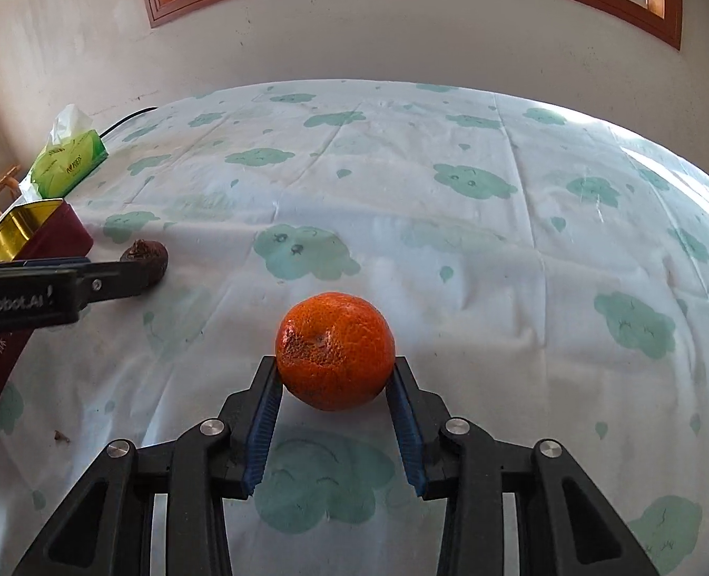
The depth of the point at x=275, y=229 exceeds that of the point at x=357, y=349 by 0.10 m.
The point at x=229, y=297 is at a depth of 0.17 m.
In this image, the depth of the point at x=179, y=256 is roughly 0.19 m.
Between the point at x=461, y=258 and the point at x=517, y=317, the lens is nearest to the point at x=517, y=317.
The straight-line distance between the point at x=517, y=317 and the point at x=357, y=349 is 0.09 m.
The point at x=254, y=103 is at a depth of 0.39 m.
